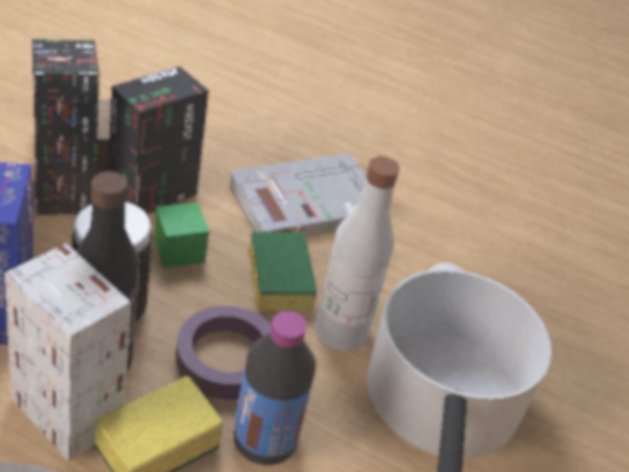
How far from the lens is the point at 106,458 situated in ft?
2.889

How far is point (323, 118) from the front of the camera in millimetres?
1361

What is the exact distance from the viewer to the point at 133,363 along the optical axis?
97.8cm

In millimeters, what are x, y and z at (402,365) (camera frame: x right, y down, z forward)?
(84, 122, 915)

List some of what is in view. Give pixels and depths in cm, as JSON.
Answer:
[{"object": "pot", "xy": [462, 354], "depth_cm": 105.6}, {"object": "sponge", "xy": [282, 272], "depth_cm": 106.7}]

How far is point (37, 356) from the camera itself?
835mm

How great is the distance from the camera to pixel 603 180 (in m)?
1.359

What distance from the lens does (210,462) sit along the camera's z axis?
907 mm

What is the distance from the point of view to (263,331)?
1.006 meters

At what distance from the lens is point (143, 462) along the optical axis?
848 millimetres

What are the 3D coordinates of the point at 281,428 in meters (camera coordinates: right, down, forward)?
(-0.030, 0.174, 0.879)
